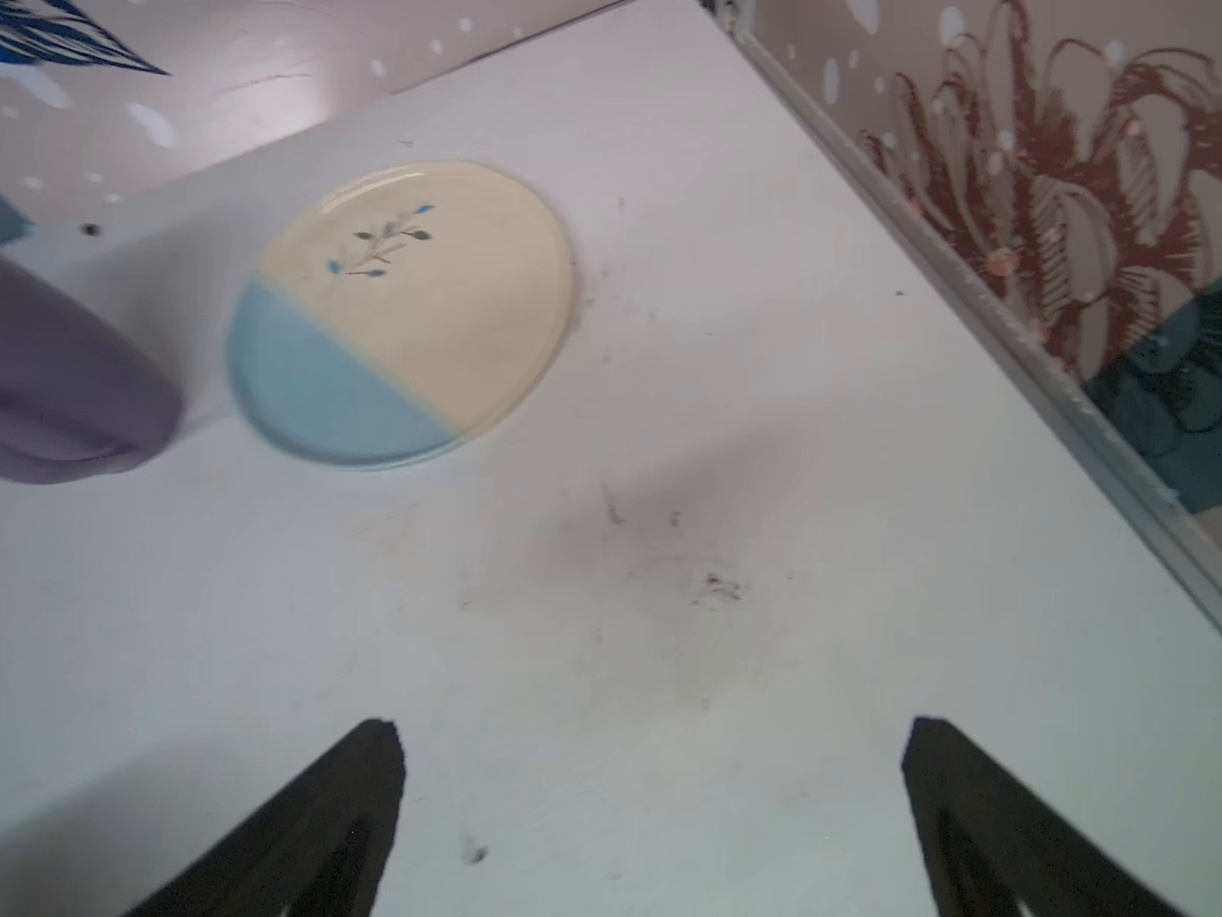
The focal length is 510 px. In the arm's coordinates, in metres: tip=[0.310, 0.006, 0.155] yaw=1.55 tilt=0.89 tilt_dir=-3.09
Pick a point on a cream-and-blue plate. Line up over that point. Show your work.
Cream-and-blue plate: pixel (403, 307)
Going straight down, the gripper lands at: (679, 721)
Error right in the picture ≈ -0.167 m
Error up in the picture ≈ 0.212 m
Picture right, in the arm's axes = (cos(yaw), sin(yaw)) = (cos(1.55), sin(1.55)) = (0.021, 1.000)
Picture up, in the arm's axes = (-sin(yaw), cos(yaw)) = (-1.000, 0.021)
Move = error right * picture right + error up * picture up = -0.167 * (0.021, 1.000) + 0.212 * (-1.000, 0.021) = (-0.216, -0.163) m
New position = tip + move = (0.310, 0.006) + (-0.216, -0.163) = (0.094, -0.157) m
Length of the move = sqrt((-0.216)^2 + (-0.163)^2) = 0.271 m
Lined up already (within 0.02 m)? 0.271 >= 0.02, so no
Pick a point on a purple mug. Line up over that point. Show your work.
Purple mug: pixel (47, 403)
Going straight down, the gripper lands at: (679, 721)
Error right in the picture ≈ -0.286 m
Error up in the picture ≈ 0.120 m
Picture right, in the arm's axes = (cos(yaw), sin(yaw)) = (cos(1.55), sin(1.55)) = (0.021, 1.000)
Picture up, in the arm's axes = (-sin(yaw), cos(yaw)) = (-1.000, 0.021)
Move = error right * picture right + error up * picture up = -0.286 * (0.021, 1.000) + 0.120 * (-1.000, 0.021) = (-0.126, -0.283) m
New position = tip + move = (0.310, 0.006) + (-0.126, -0.283) = (0.184, -0.277) m
Length of the move = sqrt((-0.126)^2 + (-0.283)^2) = 0.310 m
Lined up already (within 0.02 m)? 0.310 >= 0.02, so no
